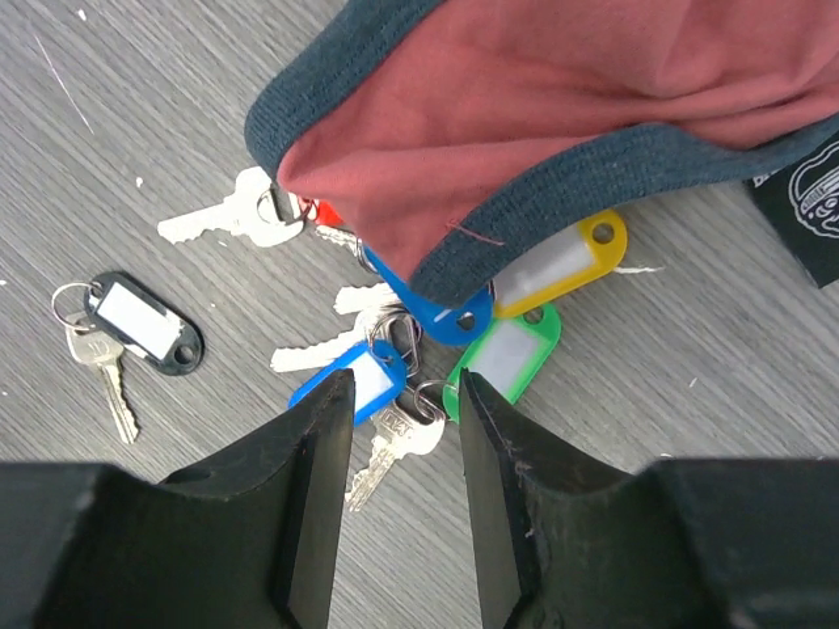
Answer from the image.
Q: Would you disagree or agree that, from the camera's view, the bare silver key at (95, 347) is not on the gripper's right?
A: Agree
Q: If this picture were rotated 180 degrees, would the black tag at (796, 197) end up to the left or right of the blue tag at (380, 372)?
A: Left
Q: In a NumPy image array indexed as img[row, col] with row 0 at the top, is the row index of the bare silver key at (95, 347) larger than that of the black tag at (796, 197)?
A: Yes
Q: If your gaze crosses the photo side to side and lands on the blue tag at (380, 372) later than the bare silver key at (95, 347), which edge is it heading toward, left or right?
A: Right
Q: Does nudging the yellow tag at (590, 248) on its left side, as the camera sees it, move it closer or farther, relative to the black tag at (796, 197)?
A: Closer
